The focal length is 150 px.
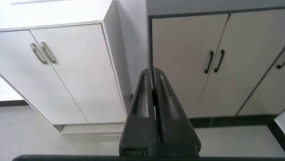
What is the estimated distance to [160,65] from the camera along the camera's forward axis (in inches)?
24.94

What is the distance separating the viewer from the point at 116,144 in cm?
97.7

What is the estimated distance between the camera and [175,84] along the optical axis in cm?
72.1
